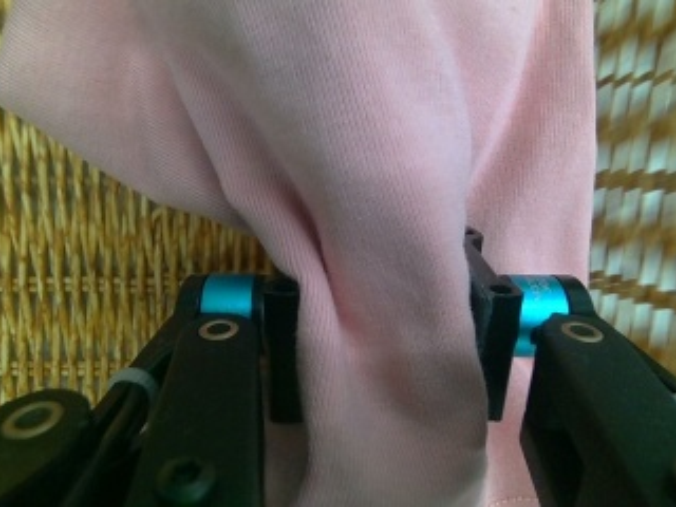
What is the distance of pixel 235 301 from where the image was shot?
0.088 metres

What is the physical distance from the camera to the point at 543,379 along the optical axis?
0.076 metres

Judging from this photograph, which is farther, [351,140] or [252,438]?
[351,140]

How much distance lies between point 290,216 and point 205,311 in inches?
0.95

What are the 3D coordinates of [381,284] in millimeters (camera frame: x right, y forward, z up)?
(8, 85, -6)

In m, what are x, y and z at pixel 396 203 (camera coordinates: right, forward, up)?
(0.010, 0.080, 0.009)

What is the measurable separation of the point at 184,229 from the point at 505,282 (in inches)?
4.36

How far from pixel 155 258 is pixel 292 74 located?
104 mm

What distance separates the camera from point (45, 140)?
148 millimetres

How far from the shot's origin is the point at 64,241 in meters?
0.154

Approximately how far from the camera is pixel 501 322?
3.39 inches

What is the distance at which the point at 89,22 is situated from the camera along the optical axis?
0.100 m

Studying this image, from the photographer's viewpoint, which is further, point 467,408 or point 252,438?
point 467,408

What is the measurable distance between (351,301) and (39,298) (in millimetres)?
126

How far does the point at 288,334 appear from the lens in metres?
0.088

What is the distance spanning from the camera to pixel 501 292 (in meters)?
0.088

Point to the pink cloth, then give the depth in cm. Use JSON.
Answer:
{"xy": [360, 159], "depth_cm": 7.9}

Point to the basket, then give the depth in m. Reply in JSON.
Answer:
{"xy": [43, 243], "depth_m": 0.153}

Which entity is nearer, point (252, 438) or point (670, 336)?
point (252, 438)
